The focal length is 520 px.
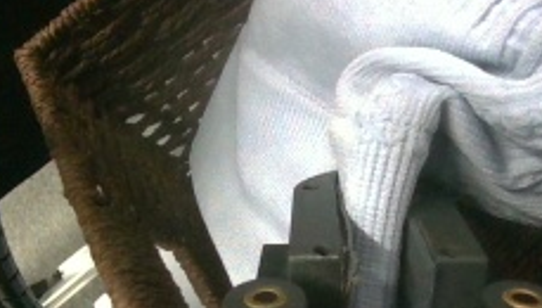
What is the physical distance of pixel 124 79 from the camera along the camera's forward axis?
231mm

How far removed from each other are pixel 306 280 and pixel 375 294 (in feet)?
0.05

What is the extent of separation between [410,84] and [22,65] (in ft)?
0.54

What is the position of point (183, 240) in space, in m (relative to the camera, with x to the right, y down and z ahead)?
(-0.033, 0.034, 0.201)

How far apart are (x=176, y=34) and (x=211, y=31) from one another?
0.67 inches

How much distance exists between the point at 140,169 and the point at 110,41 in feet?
0.17

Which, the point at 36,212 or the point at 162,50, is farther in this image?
the point at 36,212

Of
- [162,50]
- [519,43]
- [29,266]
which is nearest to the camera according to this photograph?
[519,43]

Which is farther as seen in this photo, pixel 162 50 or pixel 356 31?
pixel 162 50

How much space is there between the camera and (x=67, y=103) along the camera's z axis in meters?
0.20

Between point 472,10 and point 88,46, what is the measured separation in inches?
6.66

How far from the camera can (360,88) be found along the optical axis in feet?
0.30

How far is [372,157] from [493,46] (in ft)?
0.09

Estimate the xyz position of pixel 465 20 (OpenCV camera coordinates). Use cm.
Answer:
(3.3, -2.2, 8.6)

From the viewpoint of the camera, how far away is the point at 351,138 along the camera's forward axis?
0.09 m

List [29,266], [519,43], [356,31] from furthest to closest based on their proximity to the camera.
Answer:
[29,266] → [356,31] → [519,43]

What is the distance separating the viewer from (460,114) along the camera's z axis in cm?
8.7

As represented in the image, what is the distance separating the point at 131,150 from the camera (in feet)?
0.74

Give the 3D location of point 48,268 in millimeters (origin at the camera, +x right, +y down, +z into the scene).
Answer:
(-518, 271, 1232)

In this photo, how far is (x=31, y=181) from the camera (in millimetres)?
1419

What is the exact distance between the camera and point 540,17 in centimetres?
7.8

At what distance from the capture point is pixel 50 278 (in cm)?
120.8
